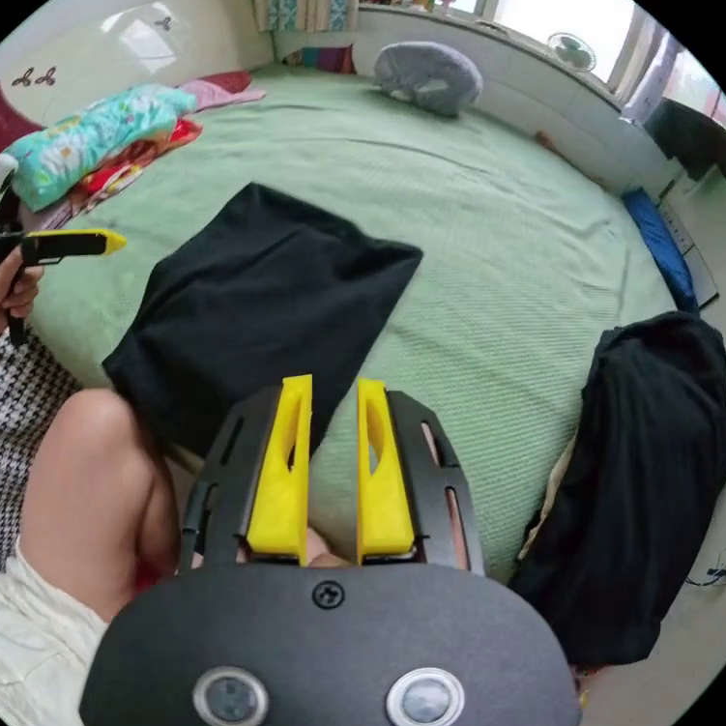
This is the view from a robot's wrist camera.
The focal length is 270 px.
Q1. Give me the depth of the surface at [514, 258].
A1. 16.7 inches

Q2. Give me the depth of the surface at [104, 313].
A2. 11.7 inches

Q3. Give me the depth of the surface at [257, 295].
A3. 13.1 inches

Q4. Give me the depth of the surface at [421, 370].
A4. 12.4 inches

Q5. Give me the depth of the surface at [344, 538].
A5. 9.5 inches

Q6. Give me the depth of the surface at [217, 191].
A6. 16.3 inches

